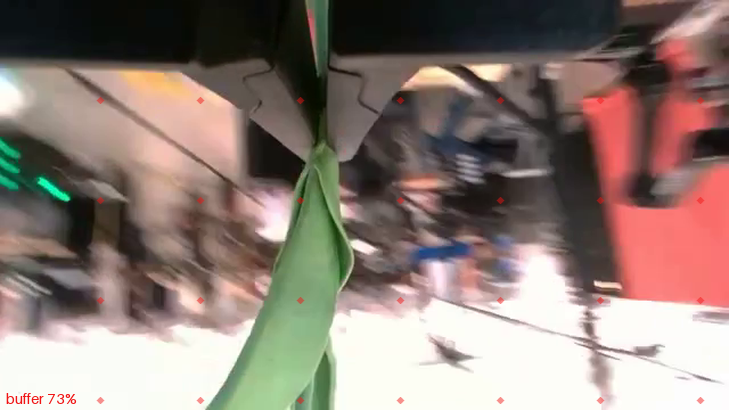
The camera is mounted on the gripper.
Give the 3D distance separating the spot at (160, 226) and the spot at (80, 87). 2.08 m
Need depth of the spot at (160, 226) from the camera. 3.96 m
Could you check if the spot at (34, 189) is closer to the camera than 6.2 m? Yep
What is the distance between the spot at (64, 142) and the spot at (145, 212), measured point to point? 1.22 m
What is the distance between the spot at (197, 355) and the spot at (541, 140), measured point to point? 4.30 m
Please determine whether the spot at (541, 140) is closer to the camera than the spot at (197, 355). Yep
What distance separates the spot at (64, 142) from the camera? 2.84 m
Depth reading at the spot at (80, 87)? 2.17 m
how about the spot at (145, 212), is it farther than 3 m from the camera Yep
